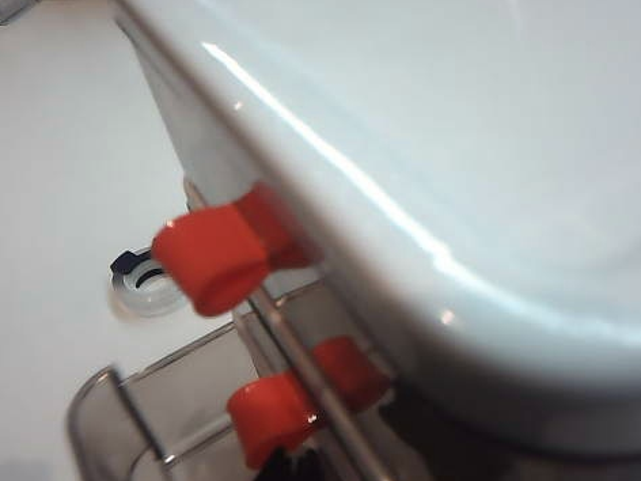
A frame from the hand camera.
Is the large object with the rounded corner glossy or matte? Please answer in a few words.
It is glossy.
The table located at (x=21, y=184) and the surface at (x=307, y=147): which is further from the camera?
table located at (x=21, y=184)
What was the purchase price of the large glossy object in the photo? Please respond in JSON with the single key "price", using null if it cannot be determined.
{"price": null}
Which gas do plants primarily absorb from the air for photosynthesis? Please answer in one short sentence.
Plants primarily absorb carbon dioxide for photosynthesis.
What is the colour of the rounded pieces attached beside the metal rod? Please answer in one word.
Red
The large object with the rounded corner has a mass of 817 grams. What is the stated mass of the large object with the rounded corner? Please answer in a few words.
817 grams
